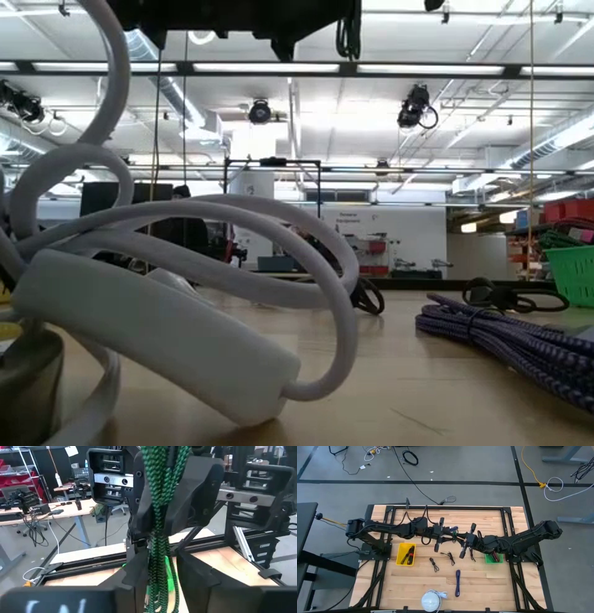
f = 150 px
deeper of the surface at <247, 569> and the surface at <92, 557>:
the surface at <92, 557>
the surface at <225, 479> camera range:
0.14 meters
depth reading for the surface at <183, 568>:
0.09 meters
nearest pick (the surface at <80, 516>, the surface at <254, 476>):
the surface at <254, 476>
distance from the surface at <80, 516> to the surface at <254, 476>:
2.03 meters
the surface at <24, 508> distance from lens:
1.68 meters
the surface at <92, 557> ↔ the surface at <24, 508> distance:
1.63 meters
